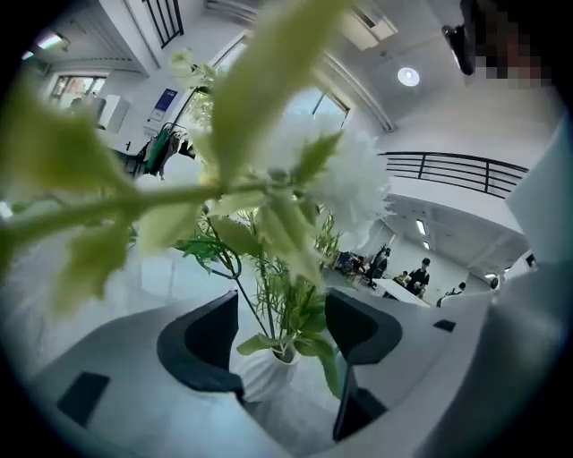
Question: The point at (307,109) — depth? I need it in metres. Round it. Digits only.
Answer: 2.8

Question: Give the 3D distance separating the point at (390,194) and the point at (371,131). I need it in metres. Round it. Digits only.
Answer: 2.3

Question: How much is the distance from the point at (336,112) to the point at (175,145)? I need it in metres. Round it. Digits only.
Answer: 4.1

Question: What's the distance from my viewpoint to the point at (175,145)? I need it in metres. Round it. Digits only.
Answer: 1.8

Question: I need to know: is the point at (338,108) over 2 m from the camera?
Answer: yes

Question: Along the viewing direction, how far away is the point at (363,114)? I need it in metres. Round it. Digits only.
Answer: 3.1

